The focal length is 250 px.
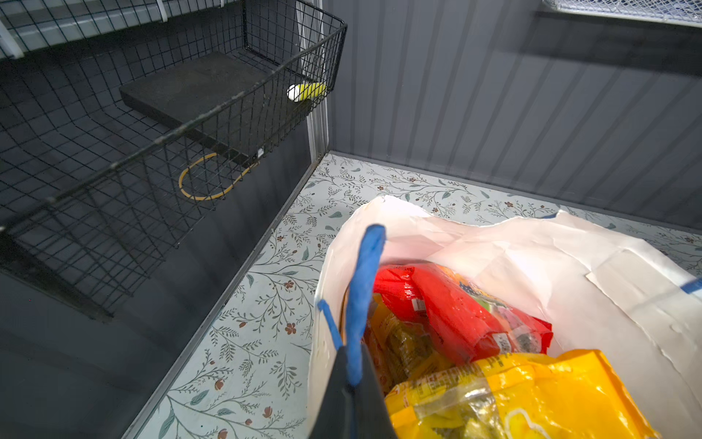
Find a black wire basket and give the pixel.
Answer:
(190,113)

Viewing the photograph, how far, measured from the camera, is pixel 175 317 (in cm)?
38.6

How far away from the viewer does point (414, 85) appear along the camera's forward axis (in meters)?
0.575

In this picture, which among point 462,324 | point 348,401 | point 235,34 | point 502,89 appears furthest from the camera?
point 502,89

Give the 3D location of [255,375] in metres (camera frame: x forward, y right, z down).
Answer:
(0.358, -0.141, 0.212)

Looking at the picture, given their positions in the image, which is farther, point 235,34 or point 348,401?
point 235,34

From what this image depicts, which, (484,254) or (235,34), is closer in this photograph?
(484,254)

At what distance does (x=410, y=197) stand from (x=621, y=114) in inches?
17.15

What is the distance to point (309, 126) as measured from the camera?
2.258ft

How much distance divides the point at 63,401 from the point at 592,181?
0.987 meters

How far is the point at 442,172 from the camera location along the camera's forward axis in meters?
0.703

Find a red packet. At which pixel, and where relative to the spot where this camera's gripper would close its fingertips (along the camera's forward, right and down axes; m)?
[455,315], offset (0.092, 0.080, 0.017)

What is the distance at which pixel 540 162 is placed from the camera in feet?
1.967

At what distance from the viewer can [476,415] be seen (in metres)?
0.127

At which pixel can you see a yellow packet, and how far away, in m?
[532,399], 0.131 m

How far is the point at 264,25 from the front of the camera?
421 millimetres

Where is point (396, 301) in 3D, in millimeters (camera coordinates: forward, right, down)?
(234, 43, 73)

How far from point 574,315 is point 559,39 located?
489 mm

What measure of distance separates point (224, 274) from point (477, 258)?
44.4 centimetres

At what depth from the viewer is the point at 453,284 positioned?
0.207m
